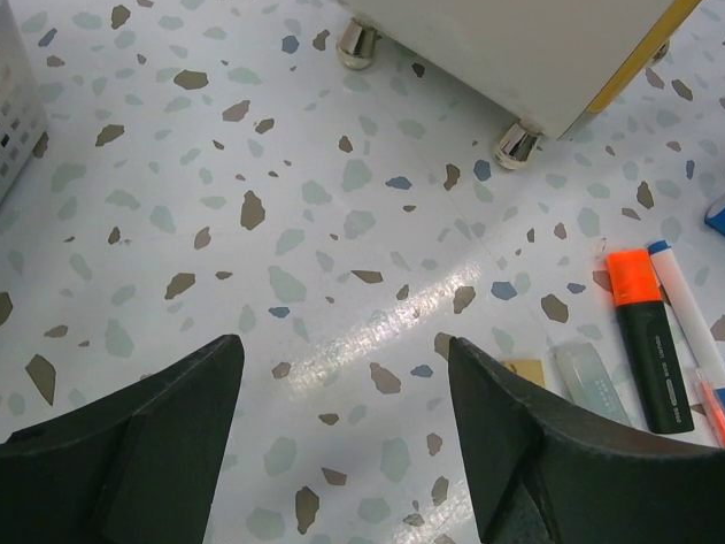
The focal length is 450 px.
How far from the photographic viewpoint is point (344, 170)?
0.919ft

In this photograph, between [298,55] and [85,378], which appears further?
[298,55]

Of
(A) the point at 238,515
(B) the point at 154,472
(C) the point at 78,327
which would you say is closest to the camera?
(B) the point at 154,472

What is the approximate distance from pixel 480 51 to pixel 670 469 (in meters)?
0.219

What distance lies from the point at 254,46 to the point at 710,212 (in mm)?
326

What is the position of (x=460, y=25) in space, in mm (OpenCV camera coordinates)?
(47, -119, 215)

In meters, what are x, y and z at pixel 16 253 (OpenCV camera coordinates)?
(-0.188, -0.010, 0.243)

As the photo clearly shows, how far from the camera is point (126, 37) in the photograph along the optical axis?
295 mm

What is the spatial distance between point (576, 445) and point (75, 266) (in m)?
0.262

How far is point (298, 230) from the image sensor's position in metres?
0.264

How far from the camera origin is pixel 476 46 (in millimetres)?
218

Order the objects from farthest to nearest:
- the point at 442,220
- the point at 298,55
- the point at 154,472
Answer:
1. the point at 298,55
2. the point at 442,220
3. the point at 154,472

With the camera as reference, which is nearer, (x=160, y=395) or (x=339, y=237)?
(x=160, y=395)

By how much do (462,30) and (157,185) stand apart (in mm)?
188

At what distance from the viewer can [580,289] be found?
27.1 cm

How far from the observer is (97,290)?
9.50 inches

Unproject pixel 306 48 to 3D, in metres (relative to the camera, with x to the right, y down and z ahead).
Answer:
(-0.039, -0.153, 0.308)

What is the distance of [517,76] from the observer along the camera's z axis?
0.702 feet

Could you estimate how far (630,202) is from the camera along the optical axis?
0.295m

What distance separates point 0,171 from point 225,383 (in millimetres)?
196

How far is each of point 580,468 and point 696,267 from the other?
0.962ft

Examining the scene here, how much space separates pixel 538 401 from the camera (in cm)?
9.1
